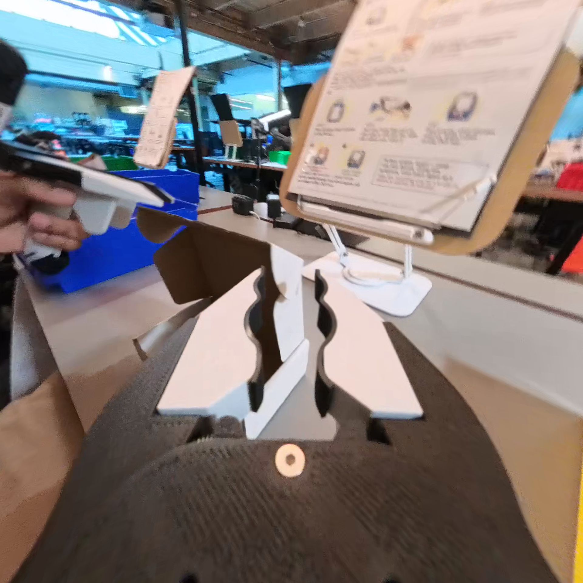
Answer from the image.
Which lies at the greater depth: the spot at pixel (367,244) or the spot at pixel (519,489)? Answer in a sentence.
The spot at pixel (367,244) is deeper.
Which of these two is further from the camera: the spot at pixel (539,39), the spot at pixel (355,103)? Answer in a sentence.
It's the spot at pixel (355,103).
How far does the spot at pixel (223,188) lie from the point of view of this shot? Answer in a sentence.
The depth is 3473mm.
